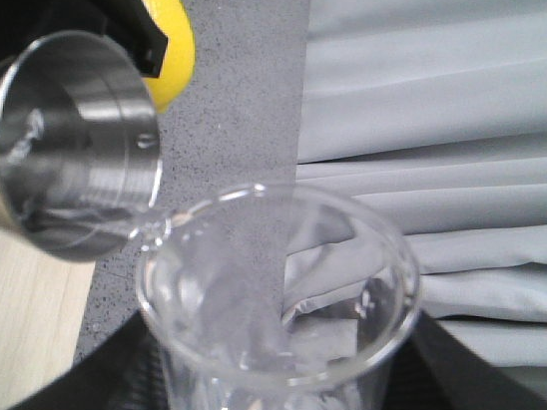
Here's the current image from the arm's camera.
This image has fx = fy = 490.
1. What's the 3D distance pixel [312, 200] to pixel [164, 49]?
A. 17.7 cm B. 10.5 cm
B. 10.5 cm
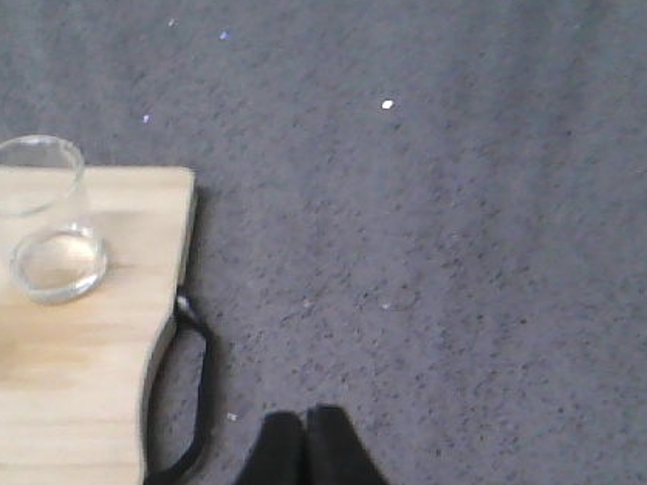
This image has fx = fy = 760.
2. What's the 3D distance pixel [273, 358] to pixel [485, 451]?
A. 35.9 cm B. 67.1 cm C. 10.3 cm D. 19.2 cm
C. 10.3 cm
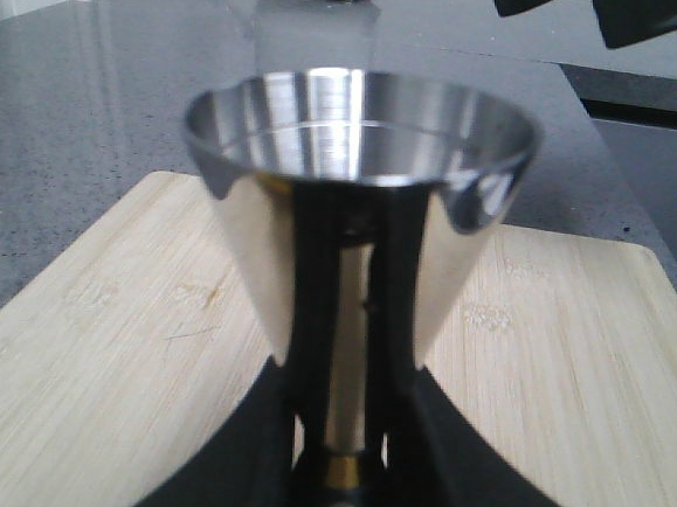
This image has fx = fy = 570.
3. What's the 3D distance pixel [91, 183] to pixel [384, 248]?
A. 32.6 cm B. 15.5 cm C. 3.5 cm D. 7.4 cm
A. 32.6 cm
